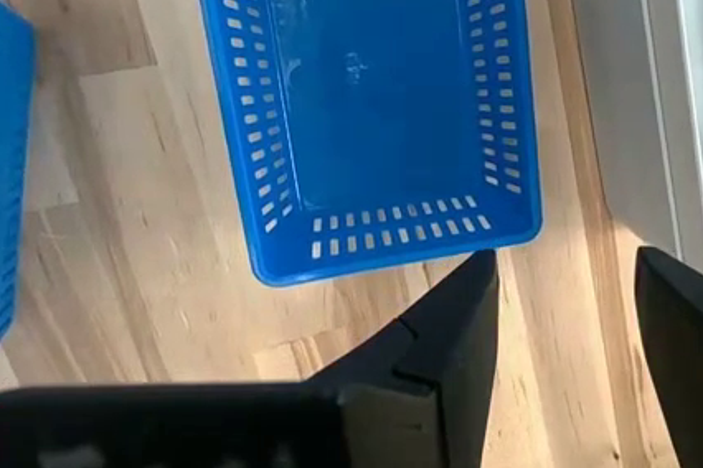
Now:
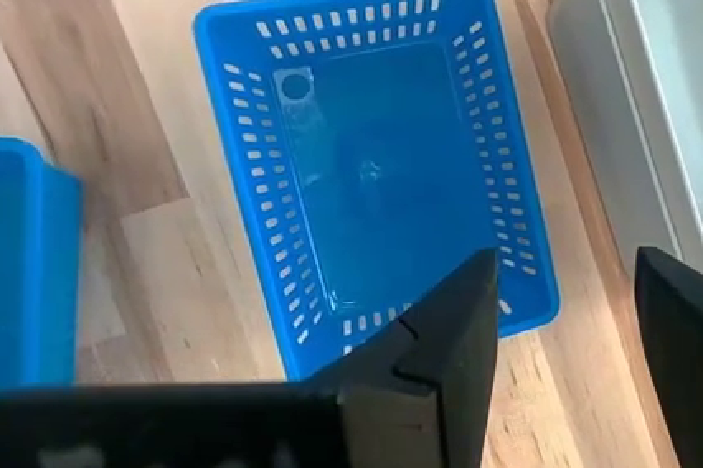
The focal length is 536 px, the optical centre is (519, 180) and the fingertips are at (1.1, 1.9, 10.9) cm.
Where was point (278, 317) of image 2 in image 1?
[247, 205]
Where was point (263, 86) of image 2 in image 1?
out of view
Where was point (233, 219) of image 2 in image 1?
[205, 95]
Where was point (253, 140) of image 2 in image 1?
[234, 8]
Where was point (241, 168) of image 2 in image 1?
[220, 38]
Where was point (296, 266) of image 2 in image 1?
[270, 154]
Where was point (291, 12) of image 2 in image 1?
out of view
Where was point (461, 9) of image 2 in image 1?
out of view
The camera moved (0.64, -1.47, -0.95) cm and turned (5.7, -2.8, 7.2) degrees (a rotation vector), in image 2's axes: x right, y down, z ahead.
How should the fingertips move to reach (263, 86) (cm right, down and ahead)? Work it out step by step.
In image 1: out of view, so can't triangulate
Depth by eye ≈ 24.3 cm
Right of the camera = (x - centre x) × depth / focal length = (263 - 519) × 24.3 / 536 = -11.6 cm
Down from the camera = (y - centre y) × depth / focal length = (86 - 180) × 24.3 / 536 = -4.3 cm
Offset = (right, down, depth) - fingertips = (-11.6, -4.3, 24.3) - (1.1, 1.9, 10.9) = (-12.7, -6.2, 13.4) cm
Would closing now pinch that exact spot? no
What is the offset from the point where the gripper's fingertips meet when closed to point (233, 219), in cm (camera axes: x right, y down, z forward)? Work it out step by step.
In image 1: (205, 95)
Lens distortion: small
With the camera's turn undone = (205, 95) rotated by (-5.7, 2.8, -7.2) degrees = (237, 187)
Disparity in y = 187 - 219 = -32 px
Pixels from centre = 187 - 180 = 7 px
Depth = (focal length × move down - pixels from centre × move ahead) / disparity = (536 × (-1.47) - 7 × (-0.95)) / (-32) = (-787.92 - (-6.65)) / (-32) = -781.27 / (-32) = 24.4 cm
Right of the camera ≈ -13.2 cm
Down from the camera ≈ 1.8 cm
Offset = (right, down, depth) - fingertips = (-13.2, 1.8, 24.4) - (1.1, 1.9, 10.9) = (-14.3, -0.1, 13.5) cm
Would closing now pinch that exact spot? no
